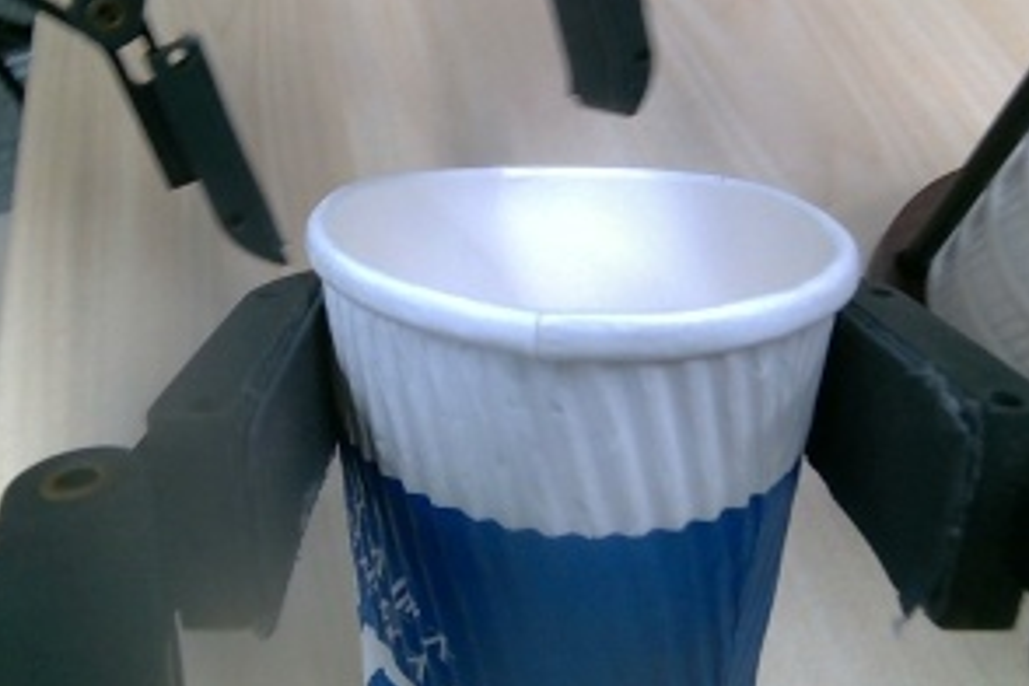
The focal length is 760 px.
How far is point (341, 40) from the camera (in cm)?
26.9
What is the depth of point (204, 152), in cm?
12.3
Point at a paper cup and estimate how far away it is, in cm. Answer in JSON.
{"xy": [579, 383], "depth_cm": 6.6}
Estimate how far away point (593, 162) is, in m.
0.232
